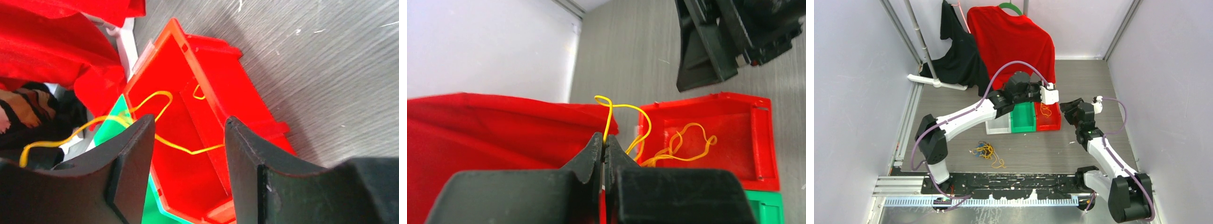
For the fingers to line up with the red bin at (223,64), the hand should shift 3 centimeters right.
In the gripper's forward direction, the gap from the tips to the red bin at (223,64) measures 9 centimeters.
